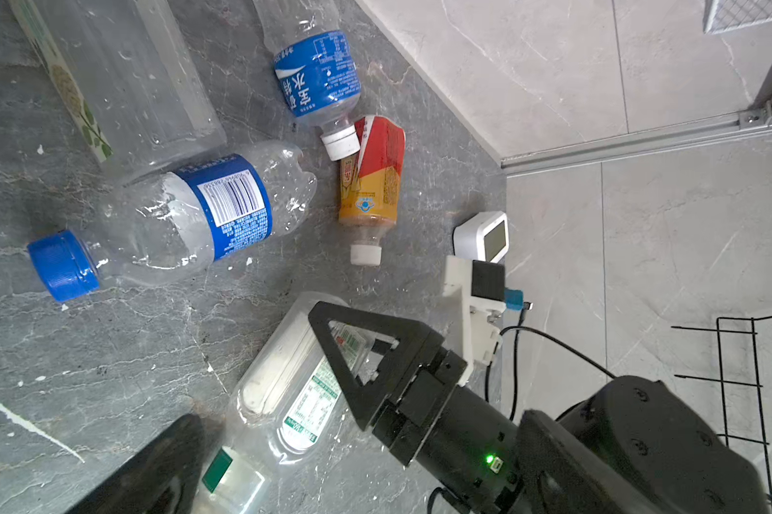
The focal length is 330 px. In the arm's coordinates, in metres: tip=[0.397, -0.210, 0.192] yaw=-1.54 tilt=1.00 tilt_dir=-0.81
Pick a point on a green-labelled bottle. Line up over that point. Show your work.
Green-labelled bottle: pixel (288, 408)
Going straight down, the gripper lands at: (147, 359)
Offset right in the image ~ 0.080 m
Offset up in the image ~ -0.039 m
Image right, in the arm's axes = (cos(yaw), sin(yaw)) = (cos(-1.54), sin(-1.54)) = (0.031, -1.000)
Image up, in the arm's axes = (-sin(yaw), cos(yaw)) = (1.000, 0.031)
Move = offset right * image right + offset up * image up = 0.080 * (0.031, -1.000) + (-0.039) * (1.000, 0.031) = (-0.037, -0.081) m
Goal = tip + move = (0.397, -0.210) + (-0.037, -0.081) = (0.360, -0.291) m
Distance to move = sqrt((-0.037)**2 + (-0.081)**2) = 0.089 m
Already lined up (within 0.02 m)? 0.089 >= 0.02, so no
